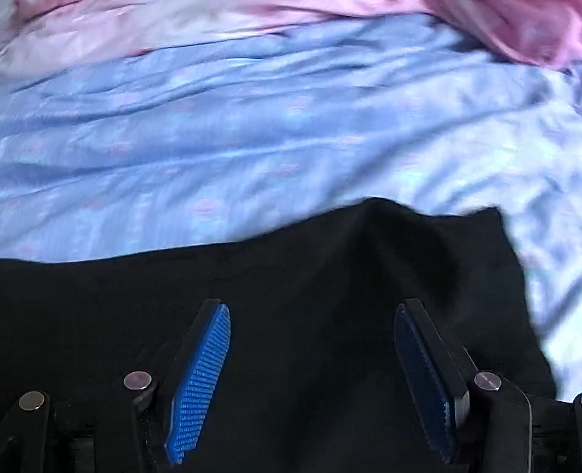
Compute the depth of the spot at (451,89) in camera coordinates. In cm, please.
31.4 centimeters.

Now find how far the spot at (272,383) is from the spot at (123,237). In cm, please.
15.4 centimeters.

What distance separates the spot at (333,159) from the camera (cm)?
29.8 centimeters.

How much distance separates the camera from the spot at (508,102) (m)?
0.308 meters.

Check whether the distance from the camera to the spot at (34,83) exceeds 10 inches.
Yes.

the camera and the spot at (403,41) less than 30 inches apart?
Yes.

